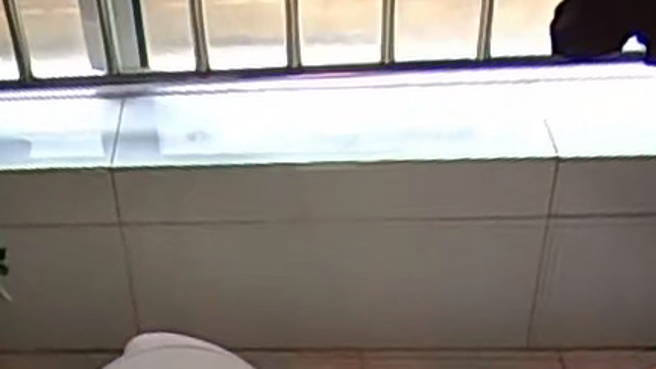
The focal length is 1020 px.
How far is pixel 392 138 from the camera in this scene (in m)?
1.451

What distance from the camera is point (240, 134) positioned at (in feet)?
4.755

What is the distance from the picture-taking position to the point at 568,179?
1374mm

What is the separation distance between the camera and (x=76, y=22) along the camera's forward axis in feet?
5.093

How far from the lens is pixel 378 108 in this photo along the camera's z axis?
1.427 metres

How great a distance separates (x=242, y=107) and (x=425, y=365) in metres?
0.479

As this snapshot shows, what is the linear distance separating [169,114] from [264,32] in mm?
554

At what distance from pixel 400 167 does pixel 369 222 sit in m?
0.105

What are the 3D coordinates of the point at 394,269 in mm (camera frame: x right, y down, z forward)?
(90, 120, 1486)

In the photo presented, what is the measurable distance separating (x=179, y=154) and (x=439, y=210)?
1.224ft

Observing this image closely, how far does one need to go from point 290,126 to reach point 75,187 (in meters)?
0.314

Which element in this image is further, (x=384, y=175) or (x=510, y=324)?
(x=510, y=324)

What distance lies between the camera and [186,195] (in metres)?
1.388

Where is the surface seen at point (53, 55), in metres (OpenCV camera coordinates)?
(-0.460, -0.216, 1.661)

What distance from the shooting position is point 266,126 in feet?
4.737

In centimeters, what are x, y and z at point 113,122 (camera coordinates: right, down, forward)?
(-30.4, -8.8, 141.8)

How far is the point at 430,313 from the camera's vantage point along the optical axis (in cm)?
154.4

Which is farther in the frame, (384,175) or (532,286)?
(532,286)

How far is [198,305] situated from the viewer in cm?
154.1

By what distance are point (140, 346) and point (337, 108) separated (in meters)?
0.432
